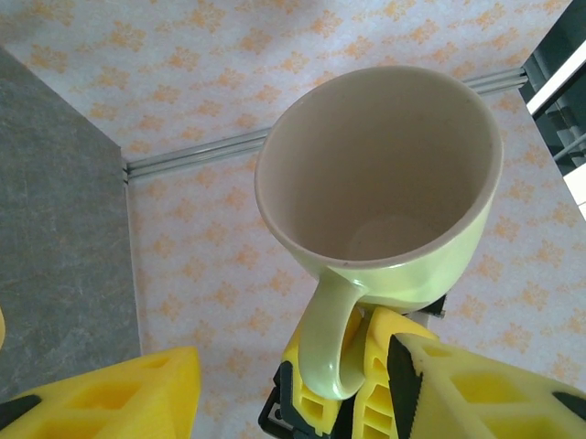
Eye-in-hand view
Q1. In the image, to move the mug at (379,168) to the handle at (332,375), is the direction down or up?
A1. Down.

Q2. Based on this photo, does the mug at (379,168) appear left of the end effector? Yes or no?
A2. No.

Q3. Is the handle at (332,375) farther left than the robot hand? Yes or no?
A3. No.

Q4. For the handle at (332,375) to reach the mug at (379,168), which depth direction relative to the camera is needed: farther or closer?
A4. Farther.

